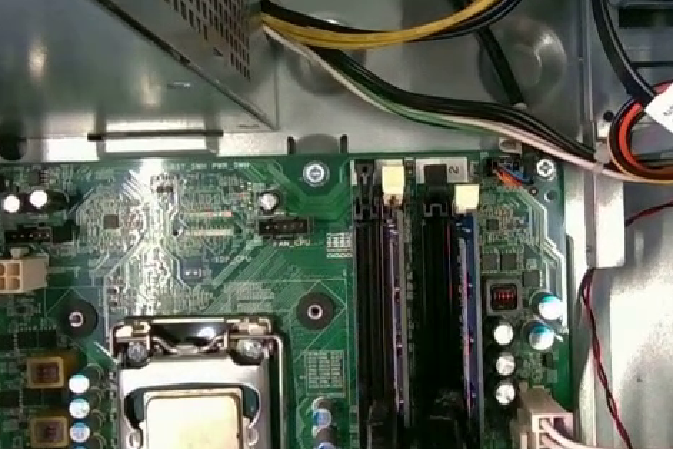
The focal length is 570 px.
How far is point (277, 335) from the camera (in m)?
0.177
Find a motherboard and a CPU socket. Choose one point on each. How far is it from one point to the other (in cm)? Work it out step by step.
Motherboard: at (153, 328), depth: about 17.5 cm
CPU socket: at (202, 391), depth: about 17.3 cm
Gap across the image: about 2.5 cm
Depth gap = 17.5 - 17.3 = 0.2 cm
Distance = sqrt(gap across the image^2 + depth gap^2) = sqrt(2.5^2 + 0.2^2) = 2.5 cm
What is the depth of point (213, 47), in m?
0.114
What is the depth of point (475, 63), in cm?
19.1
